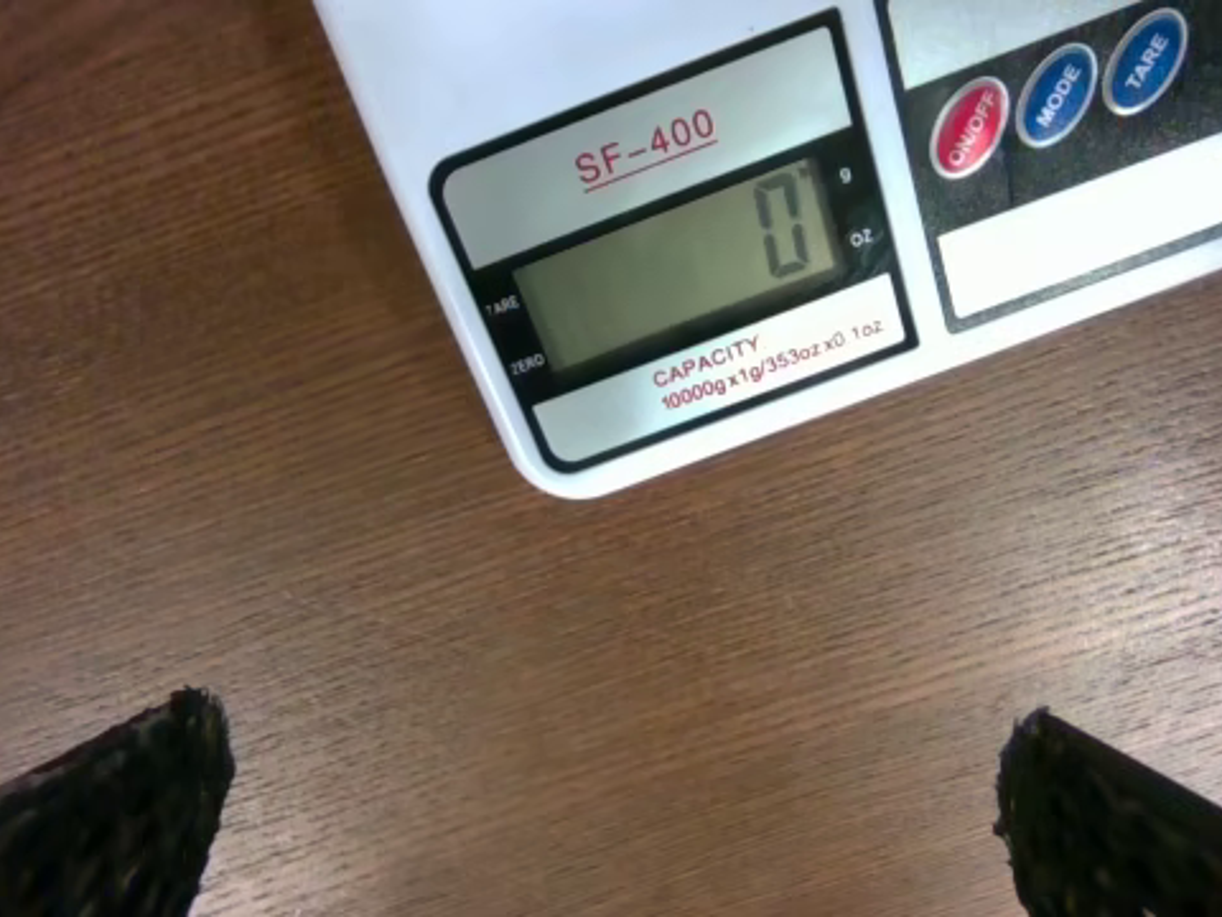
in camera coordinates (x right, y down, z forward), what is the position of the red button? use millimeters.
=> (55, -54, 133)
